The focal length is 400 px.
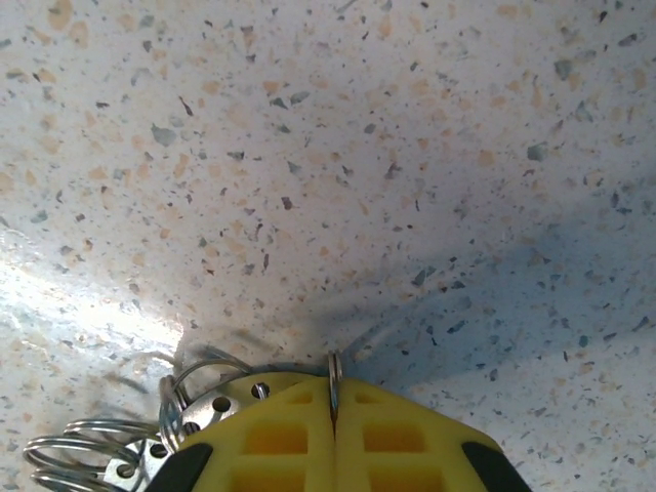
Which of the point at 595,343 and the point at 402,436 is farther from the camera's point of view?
the point at 595,343

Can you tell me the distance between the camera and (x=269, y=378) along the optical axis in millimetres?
94

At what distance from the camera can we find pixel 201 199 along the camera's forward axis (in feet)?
0.27

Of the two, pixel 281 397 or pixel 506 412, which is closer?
pixel 281 397

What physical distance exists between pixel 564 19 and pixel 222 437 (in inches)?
3.98

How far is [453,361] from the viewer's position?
9.9cm

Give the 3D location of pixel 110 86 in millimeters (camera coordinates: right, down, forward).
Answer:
(-41, -31, 75)

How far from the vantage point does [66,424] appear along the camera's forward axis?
0.307 ft

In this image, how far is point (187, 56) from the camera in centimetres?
7.5

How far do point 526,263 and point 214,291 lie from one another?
7.2 centimetres

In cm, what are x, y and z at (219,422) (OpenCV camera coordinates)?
(-1.9, 3.0, 7.0)

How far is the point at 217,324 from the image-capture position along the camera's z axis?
9.0cm

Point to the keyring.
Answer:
(205, 405)

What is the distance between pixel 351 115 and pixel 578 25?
4.9cm

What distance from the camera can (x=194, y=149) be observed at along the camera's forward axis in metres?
0.08

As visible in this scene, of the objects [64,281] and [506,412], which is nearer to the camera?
[64,281]

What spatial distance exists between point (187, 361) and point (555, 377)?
0.304 feet

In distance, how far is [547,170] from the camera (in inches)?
3.46
